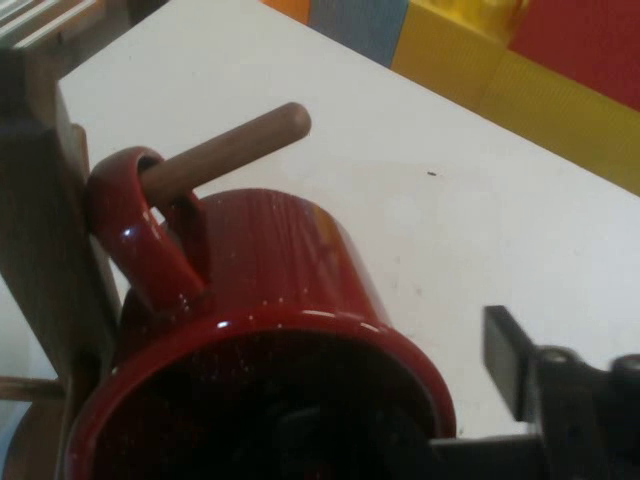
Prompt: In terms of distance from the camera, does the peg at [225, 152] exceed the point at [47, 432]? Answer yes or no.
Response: No

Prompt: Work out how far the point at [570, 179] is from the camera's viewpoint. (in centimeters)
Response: 57.9 cm

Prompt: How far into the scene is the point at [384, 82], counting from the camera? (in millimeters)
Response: 616 mm

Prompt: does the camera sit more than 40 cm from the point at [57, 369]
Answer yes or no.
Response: No

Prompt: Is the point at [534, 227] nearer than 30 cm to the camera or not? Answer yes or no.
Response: No

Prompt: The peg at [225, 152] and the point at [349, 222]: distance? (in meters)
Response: 0.367 m

